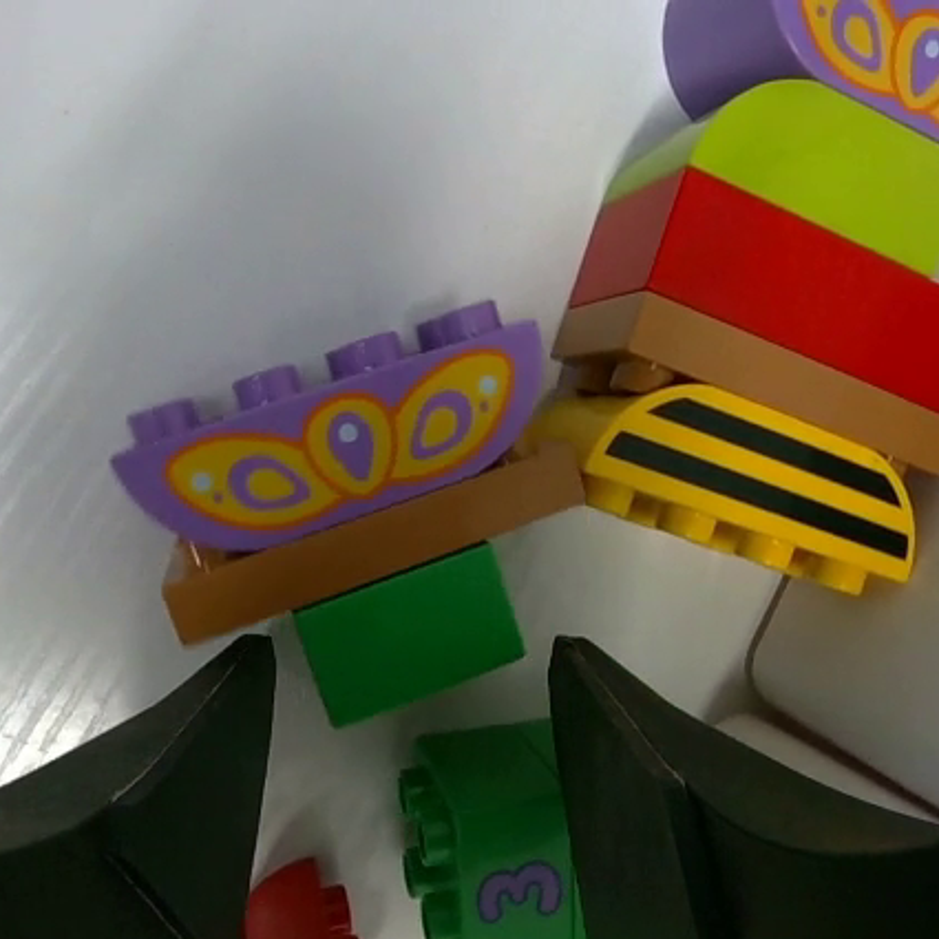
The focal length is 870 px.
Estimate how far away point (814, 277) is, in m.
0.135
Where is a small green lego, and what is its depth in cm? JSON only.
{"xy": [489, 871], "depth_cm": 13.9}
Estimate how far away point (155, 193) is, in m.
0.139
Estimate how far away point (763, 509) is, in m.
0.139
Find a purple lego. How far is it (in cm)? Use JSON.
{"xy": [401, 425], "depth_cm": 11.9}
